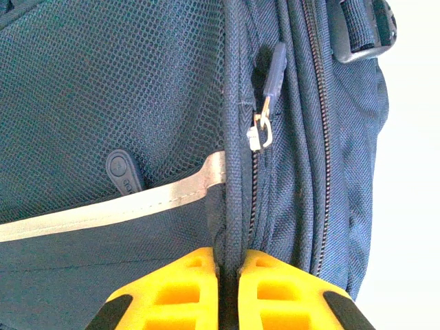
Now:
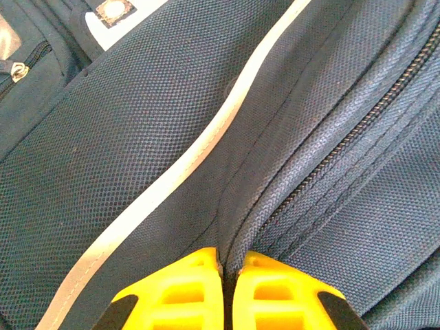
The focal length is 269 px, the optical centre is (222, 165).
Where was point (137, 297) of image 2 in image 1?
on the gripper
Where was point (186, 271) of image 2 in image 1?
on the gripper
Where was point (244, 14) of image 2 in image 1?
out of view
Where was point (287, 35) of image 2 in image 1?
out of view
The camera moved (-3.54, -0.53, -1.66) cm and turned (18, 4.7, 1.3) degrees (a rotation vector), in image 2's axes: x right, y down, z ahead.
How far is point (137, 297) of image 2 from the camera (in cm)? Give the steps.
In image 1: it moves with the camera, so can't triangulate
Depth ≈ 6.2 cm
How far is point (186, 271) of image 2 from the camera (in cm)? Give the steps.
In image 1: it moves with the camera, so can't triangulate
Depth ≈ 7.4 cm
